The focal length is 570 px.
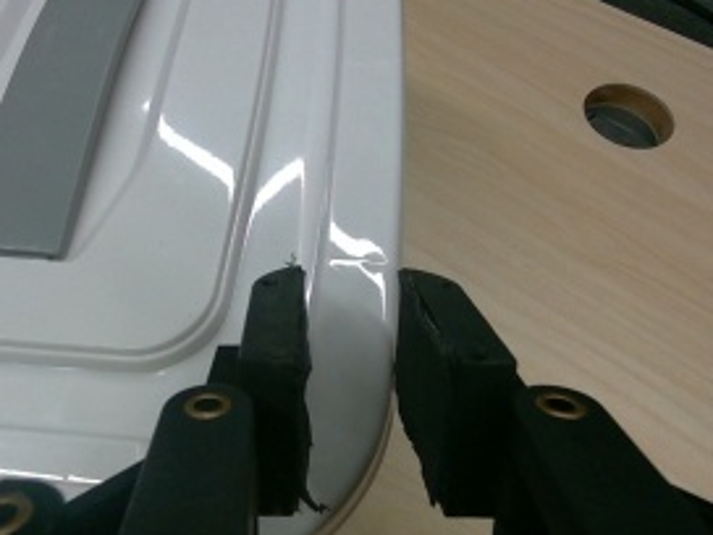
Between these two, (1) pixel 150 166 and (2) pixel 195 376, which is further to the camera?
(1) pixel 150 166

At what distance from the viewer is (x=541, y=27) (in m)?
0.371

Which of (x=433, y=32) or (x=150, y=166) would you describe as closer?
(x=150, y=166)

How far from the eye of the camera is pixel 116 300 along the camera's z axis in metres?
0.098

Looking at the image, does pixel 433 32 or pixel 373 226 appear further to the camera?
pixel 433 32

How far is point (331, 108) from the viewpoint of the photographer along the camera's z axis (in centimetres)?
13.6

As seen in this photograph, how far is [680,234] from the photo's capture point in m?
0.299

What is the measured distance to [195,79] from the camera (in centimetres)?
14.3

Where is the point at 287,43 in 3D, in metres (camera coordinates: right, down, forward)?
(-0.019, -0.062, 0.156)

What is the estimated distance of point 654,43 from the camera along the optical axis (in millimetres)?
372

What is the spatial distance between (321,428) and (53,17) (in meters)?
0.139

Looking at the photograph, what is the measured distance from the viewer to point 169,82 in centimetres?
14.2

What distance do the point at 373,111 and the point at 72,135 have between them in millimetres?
69

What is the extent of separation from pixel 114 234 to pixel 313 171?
0.043 m

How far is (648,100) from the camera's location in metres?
0.351

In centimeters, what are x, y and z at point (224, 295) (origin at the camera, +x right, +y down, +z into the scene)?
(-2.4, 0.5, 10.2)

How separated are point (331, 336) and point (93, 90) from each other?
0.088 m
